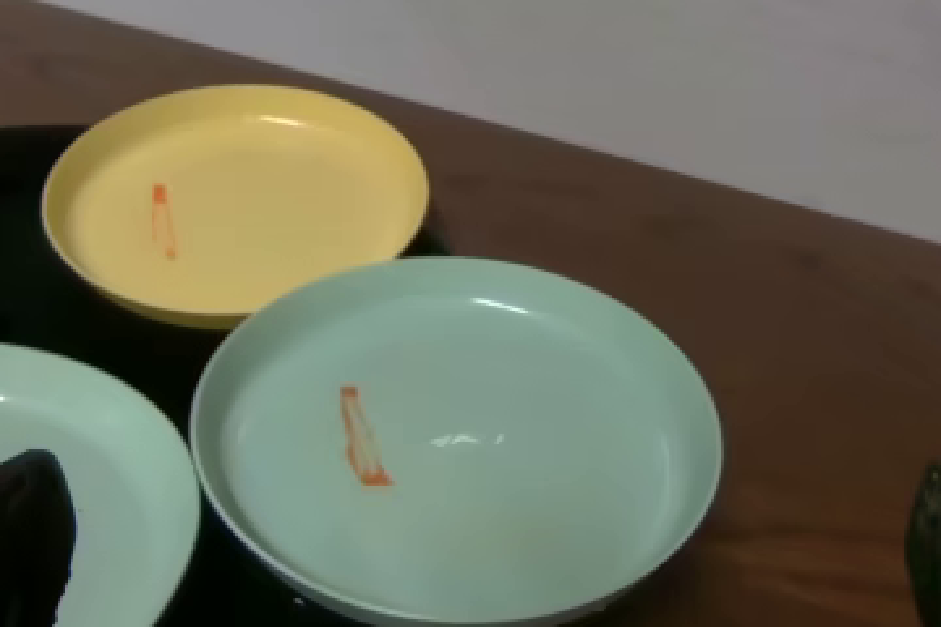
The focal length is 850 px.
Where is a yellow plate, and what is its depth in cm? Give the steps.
Pixel: (239, 189)
Edges: (68, 263), (391, 128)
Size in the image = sqrt((391 - 68)^2 + (263 - 128)^2) = 350 px
Physical size: about 17.7 cm
Distance from the camera = focal length * physical size / size in the image = 850 * 17.7 / 350 = 43.0 cm
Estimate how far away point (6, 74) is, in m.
0.561
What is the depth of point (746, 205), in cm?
58.2
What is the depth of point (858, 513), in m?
0.347
